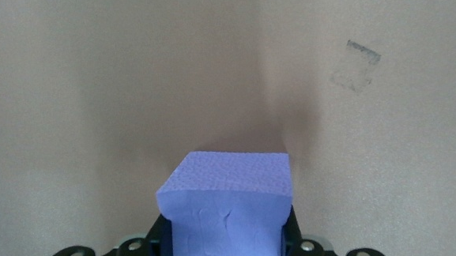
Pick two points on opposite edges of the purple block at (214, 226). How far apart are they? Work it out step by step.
Actual size: about 4.9 cm
Edge pixels: (172, 226), (281, 226)
Size in pixels = 281 - 172 = 109 px
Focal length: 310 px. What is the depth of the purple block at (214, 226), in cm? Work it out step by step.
Distance from the camera = focal length * actual size / size in pixels = 310 * 4.9 / 109 = 13.9 cm
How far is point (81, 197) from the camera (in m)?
0.210
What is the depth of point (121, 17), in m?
0.186
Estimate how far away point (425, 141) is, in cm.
17.1
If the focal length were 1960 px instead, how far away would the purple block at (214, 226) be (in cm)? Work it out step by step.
Distance from the camera = focal length * actual size / size in pixels = 1960 * 4.9 / 109 = 88.1 cm
